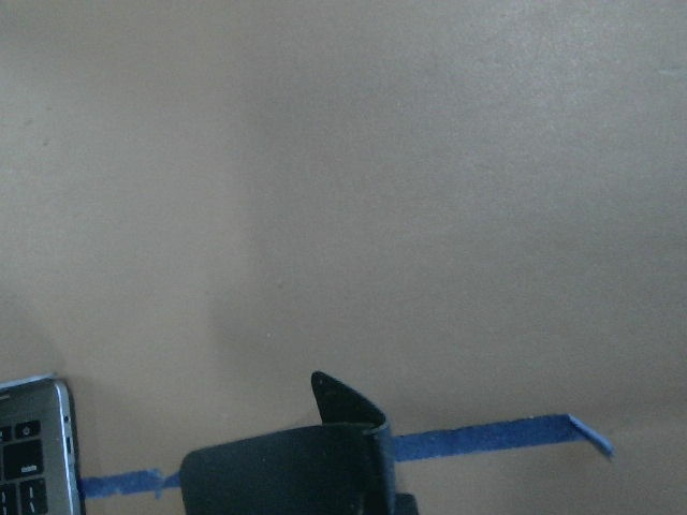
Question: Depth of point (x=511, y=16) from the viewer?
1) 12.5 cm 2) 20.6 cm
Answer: 2

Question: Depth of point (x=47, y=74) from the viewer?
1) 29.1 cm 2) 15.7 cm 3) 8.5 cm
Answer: 1

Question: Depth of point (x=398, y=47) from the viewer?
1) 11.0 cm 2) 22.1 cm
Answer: 2

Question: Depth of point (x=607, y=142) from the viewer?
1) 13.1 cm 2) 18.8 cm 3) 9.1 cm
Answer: 2

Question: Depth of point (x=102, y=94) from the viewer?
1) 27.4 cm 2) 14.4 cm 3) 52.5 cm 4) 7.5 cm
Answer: 1

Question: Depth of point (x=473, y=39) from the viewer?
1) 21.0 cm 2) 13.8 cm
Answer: 1

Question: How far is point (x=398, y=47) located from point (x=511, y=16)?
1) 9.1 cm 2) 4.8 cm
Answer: 2

